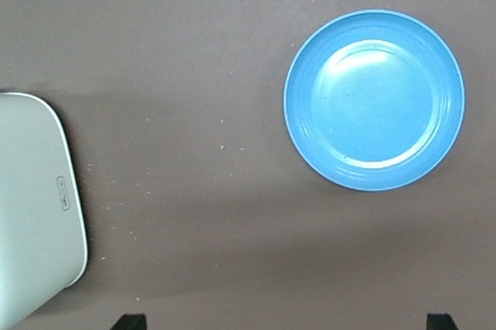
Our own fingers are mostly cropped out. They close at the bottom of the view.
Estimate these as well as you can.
1. Does the white toaster sit on the left-hand side of the gripper in this picture? Return JSON.
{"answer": true}
2. How much left-right adjustment before the fingers are lined up with the blue plate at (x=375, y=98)? I need it in cm. Return JSON. Positive means right.
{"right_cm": 7.4}
3. What is the depth gap between the gripper fingertips and the blue plate, along the approach direction only? I need it in cm. Return JSON.
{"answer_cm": 37.8}
